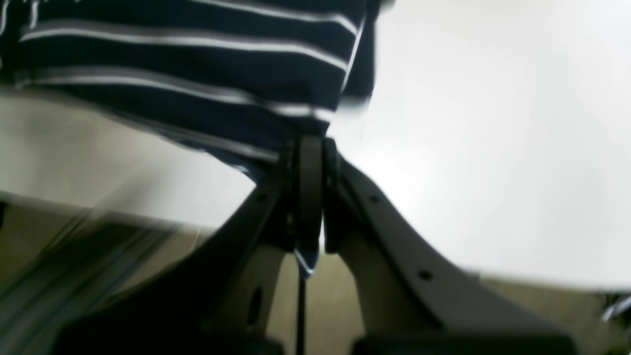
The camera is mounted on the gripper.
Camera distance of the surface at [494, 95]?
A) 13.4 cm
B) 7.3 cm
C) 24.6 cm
C
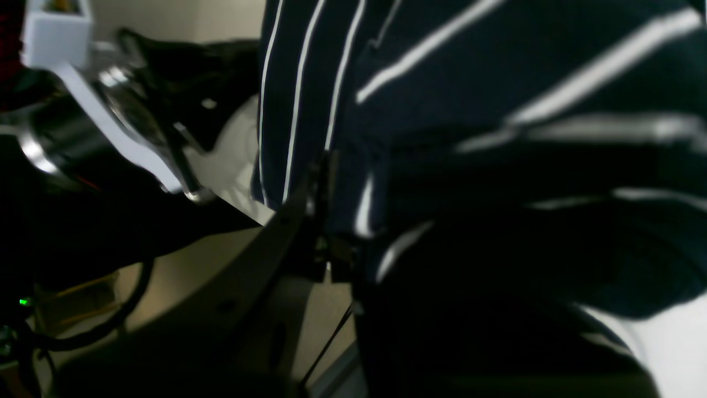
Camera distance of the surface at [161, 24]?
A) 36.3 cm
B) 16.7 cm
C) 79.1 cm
A
